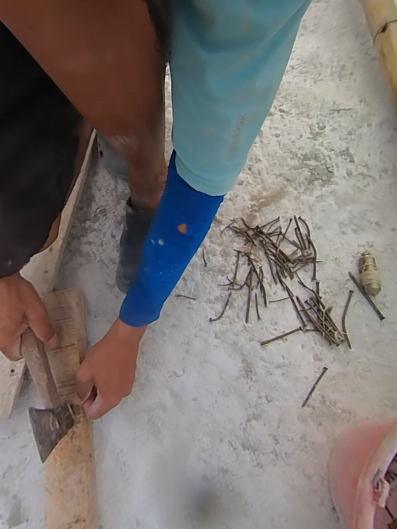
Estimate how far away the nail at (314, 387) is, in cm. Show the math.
Edges: (326, 367), (302, 407)
True span: about 7.6 cm
Span in the image = sqrt((326 - 302)^2 + (407 - 367)^2) = 47 px
Focal length: about 250 px
Distance from the camera = focal length * true span / span in the image = 250 * 7.6 / 47 = 40.4 cm
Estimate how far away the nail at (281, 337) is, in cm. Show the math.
Edges: (260, 344), (302, 328)
True span: about 7.7 cm
Span in the image = sqrt((302 - 260)^2 + (344 - 328)^2) = 45 px
Distance from the camera = focal length * true span / span in the image = 250 * 7.7 / 45 = 42.8 cm
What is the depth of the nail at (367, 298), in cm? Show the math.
Edges: (349, 272), (383, 320)
True span: about 10.6 cm
Span in the image = sqrt((383 - 349)^2 + (320 - 272)^2) = 59 px
Distance from the camera = focal length * true span / span in the image = 250 * 10.6 / 59 = 44.9 cm
